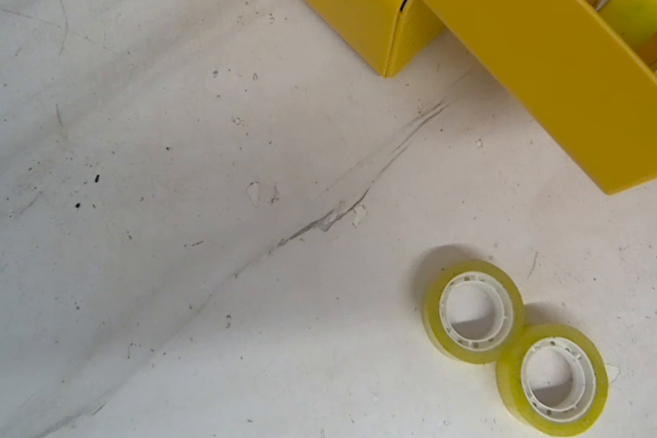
Q: Estimate the distance from the camera to the yellow-green tape roll @ <550, 371>. Tell me briefly.
A: Approximately 10.1 inches.
Q: Could you tell me the width of the yellow-green tape roll @ <550, 371>? Tell me briefly.
A: Around 1.9 inches across.
